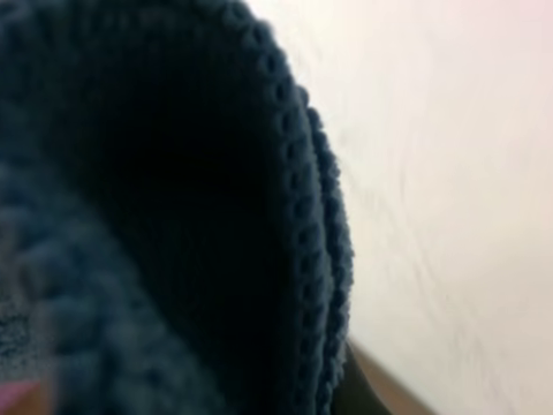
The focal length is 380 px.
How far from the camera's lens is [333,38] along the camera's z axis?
244 mm

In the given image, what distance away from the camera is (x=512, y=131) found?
9.61 inches

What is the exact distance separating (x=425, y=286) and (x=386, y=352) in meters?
0.22

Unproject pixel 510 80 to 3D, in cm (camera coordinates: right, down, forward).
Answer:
(14.5, -7.9, 22.0)

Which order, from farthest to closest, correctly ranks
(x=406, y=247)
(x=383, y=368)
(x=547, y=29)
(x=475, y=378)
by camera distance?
(x=383, y=368), (x=475, y=378), (x=406, y=247), (x=547, y=29)

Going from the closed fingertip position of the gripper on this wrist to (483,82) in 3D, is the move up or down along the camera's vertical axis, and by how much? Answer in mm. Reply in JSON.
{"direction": "up", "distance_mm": 113}

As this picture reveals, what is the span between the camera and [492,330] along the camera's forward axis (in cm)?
43.9

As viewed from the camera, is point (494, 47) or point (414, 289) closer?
point (494, 47)

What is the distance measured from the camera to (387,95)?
0.26 meters

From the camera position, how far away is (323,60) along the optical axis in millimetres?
257

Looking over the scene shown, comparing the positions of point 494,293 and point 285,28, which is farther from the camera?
point 494,293

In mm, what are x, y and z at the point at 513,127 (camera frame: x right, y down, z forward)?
(160, -54, 241)

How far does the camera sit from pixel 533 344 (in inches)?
17.26

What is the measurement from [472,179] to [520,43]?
10.8 centimetres

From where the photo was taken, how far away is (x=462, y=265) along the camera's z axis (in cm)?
36.6

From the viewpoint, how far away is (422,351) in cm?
53.9

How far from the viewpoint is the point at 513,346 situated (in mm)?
457

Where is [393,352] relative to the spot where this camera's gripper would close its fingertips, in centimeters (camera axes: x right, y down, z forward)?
(17.7, 19.1, 47.5)

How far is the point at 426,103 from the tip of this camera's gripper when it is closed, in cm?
21.3

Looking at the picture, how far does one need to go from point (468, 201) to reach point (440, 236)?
5.4 centimetres

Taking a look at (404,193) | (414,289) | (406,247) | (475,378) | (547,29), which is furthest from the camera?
(475,378)

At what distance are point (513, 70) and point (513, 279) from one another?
231 millimetres

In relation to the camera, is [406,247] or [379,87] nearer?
[379,87]

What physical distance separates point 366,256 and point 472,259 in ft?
0.35

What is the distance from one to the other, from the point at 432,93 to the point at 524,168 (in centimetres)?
9.3

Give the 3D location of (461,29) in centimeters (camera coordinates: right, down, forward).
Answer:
(10.8, -10.4, 21.1)
